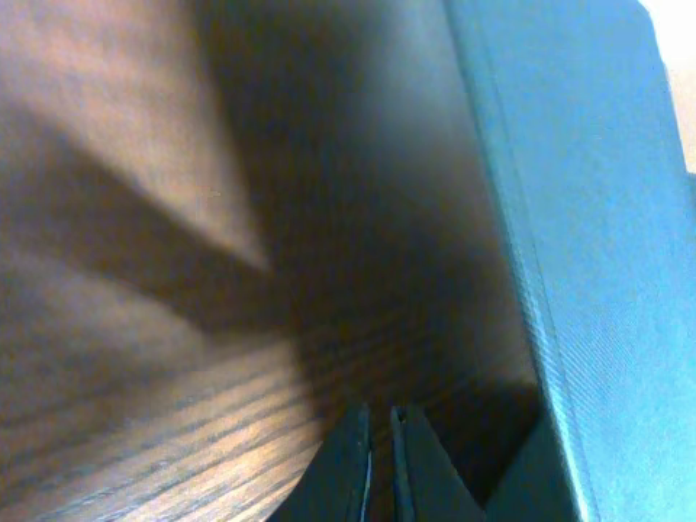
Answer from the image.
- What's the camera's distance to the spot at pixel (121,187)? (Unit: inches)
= 4.3
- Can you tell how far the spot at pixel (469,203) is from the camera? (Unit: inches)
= 9.1
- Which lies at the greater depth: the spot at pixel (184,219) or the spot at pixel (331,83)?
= spot at pixel (331,83)
